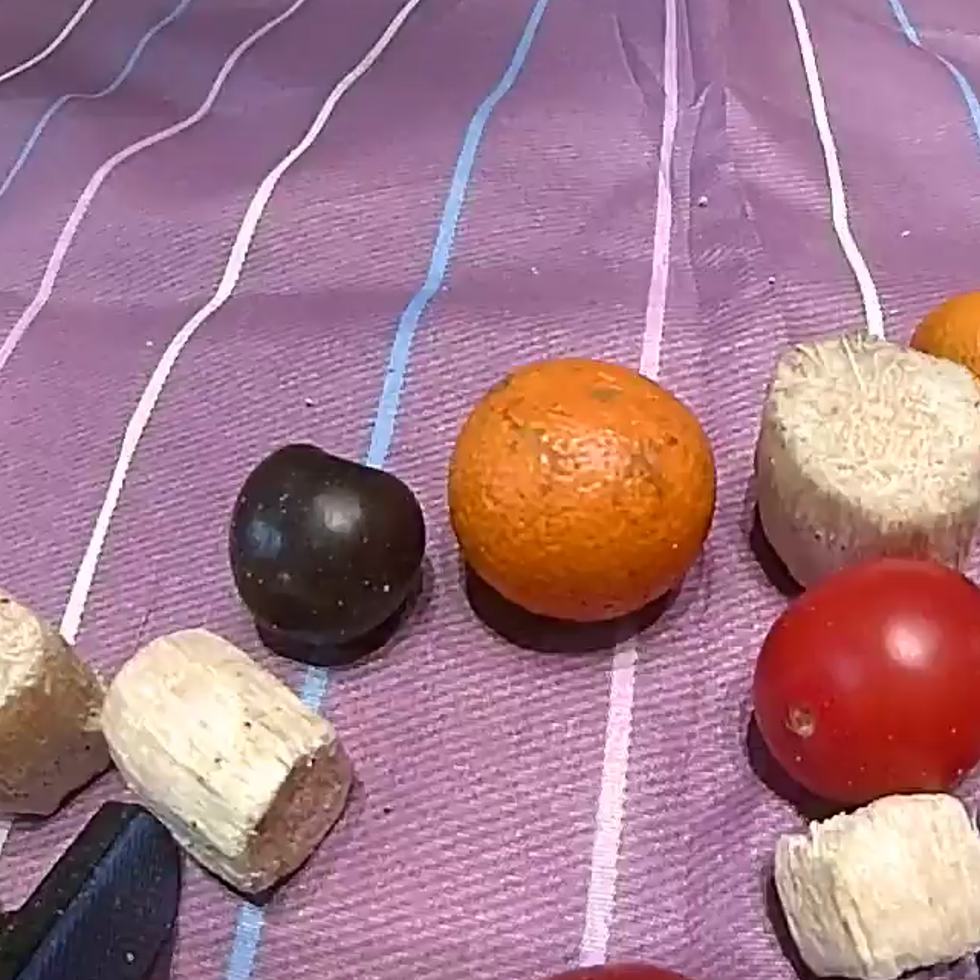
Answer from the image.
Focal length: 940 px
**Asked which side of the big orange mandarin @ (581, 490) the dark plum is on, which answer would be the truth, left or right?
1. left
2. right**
1.

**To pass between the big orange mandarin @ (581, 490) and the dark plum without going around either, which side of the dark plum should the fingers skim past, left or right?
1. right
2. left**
1.

